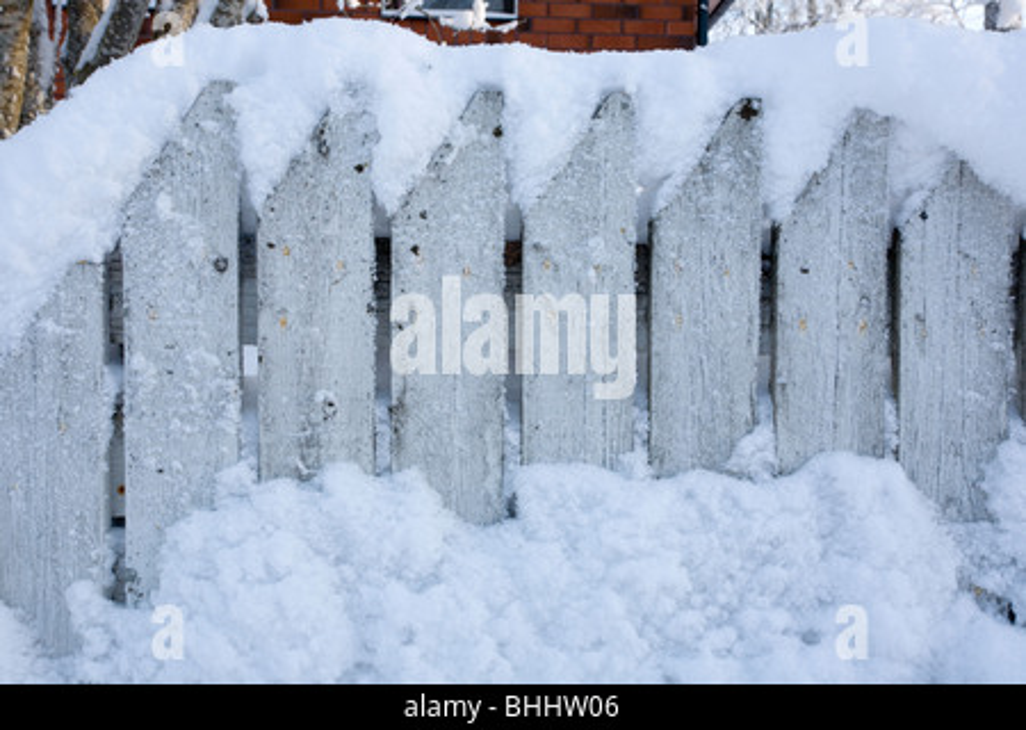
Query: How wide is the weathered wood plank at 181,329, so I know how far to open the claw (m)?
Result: 0.092m
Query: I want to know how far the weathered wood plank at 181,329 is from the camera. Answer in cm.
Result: 75.7cm
